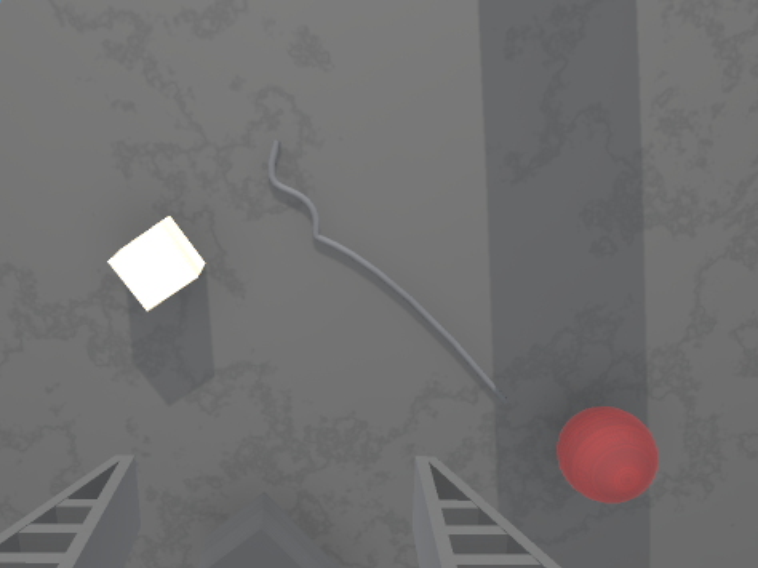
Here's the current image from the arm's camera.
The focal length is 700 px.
how far the block seen at (157, 263) from gripper fingers
(in centimetres)
Answer:
25.8 centimetres
gap between jaw tips and the ball? (in centimetres)
Answer:
31.6 centimetres
The point at (718, 330) — depth? (in centimetres)
Answer:
43.1 centimetres
Along the line the hand is pointing, how far ahead of the fingertips does the point at (19, 487) lie? (in centimetres)
Answer:
27.2 centimetres
Estimate how much forward motion is left before the fingertips draw even with the point at (88, 362). (in centimetres)
Answer:
27.4 centimetres
lateral offset of the point at (88, 362) from the gripper fingers? (in centimetres)
Answer:
13.5 centimetres left
